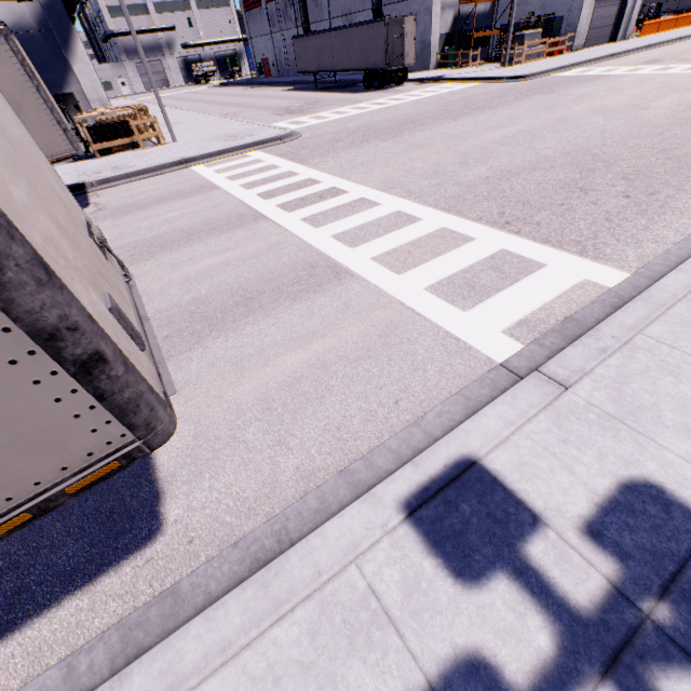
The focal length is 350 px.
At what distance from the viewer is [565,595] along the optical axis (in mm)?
2154

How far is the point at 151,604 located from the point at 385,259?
5478mm

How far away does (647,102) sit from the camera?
13227mm

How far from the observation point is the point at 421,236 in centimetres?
674

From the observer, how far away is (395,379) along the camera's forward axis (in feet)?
13.2

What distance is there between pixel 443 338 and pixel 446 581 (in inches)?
110

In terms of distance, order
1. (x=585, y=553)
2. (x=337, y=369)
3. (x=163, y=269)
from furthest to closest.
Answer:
(x=163, y=269)
(x=337, y=369)
(x=585, y=553)

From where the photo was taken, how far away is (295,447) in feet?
11.4

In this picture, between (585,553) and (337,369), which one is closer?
(585,553)

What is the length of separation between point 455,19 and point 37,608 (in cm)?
4266

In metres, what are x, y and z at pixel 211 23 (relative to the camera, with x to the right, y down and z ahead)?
(-27.40, -65.70, 70.44)

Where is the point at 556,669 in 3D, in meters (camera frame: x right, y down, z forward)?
(1.17, 1.80, 1.92)

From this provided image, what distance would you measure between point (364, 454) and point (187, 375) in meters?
2.60

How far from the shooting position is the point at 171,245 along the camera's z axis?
7.85 m

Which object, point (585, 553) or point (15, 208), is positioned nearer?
point (15, 208)

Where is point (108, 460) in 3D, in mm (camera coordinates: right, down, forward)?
(-1213, 589, 1769)

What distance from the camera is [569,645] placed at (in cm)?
198

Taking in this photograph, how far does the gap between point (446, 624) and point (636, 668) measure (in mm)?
997

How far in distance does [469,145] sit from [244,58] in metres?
89.9

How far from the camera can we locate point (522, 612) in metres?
2.12

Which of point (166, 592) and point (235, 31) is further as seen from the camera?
point (235, 31)

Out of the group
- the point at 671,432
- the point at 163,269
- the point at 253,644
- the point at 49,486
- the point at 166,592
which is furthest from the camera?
the point at 163,269

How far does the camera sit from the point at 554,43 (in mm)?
27781
